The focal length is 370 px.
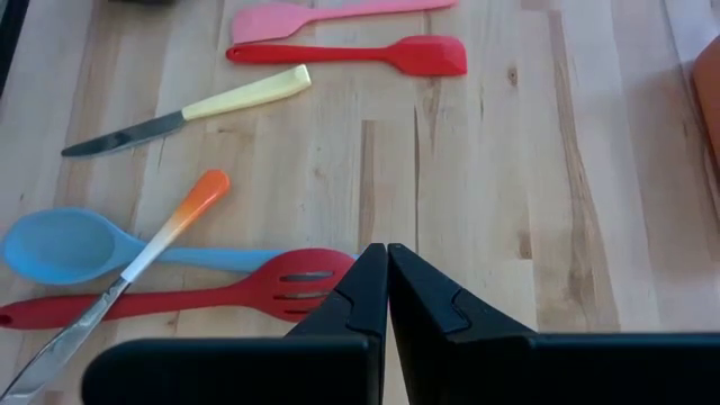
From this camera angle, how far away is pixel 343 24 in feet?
1.08

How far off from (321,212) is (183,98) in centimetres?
15.8

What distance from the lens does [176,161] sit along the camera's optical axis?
0.990 feet

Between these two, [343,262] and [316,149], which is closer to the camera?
[343,262]

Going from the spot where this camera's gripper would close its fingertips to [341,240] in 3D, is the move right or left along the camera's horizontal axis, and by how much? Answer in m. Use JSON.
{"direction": "left", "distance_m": 0.023}

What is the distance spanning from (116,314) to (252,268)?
0.10m

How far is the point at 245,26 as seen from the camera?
1.070 feet

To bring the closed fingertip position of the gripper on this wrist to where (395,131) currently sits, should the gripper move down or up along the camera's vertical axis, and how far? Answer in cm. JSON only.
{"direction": "up", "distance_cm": 7.6}

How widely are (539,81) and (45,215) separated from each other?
0.41m

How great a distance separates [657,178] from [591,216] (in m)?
0.06

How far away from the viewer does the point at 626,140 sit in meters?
0.29

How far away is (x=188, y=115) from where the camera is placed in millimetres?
303

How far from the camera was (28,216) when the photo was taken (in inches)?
10.74

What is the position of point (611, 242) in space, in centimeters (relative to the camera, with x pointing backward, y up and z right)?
(-27.6, -3.2, 19.2)

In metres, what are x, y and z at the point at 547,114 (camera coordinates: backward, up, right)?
(-0.303, 0.072, 0.157)

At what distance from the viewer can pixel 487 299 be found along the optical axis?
0.27 m

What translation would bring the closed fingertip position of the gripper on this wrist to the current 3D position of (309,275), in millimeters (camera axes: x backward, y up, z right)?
(-143, -32, -44)

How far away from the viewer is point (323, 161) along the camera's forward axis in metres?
0.30

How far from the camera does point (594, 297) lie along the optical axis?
0.27 metres

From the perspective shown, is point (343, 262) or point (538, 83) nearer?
point (343, 262)

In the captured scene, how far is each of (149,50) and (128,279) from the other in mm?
206

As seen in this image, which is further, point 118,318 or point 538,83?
point 538,83

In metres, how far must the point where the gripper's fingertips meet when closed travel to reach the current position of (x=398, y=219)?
0.18

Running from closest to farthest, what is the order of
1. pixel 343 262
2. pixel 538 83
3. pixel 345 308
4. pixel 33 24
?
pixel 345 308
pixel 343 262
pixel 538 83
pixel 33 24

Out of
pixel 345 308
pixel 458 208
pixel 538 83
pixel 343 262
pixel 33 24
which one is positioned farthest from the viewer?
pixel 33 24

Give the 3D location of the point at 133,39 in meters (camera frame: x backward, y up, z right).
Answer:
(-0.331, 0.147, -0.205)

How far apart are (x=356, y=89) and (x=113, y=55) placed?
0.22m
